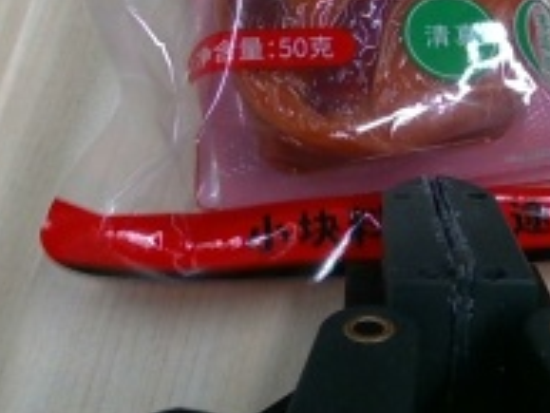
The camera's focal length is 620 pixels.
Let me know the depth of the point at (146,400).
about 0.111 m
Let me know the depth of the point at (351,283).
about 0.089 m
Let me know the depth of the point at (426,95).
about 0.102 m
Let me know the depth of the point at (183,403).
about 0.110 m
Let me know the depth of the point at (457,400).
about 0.073 m
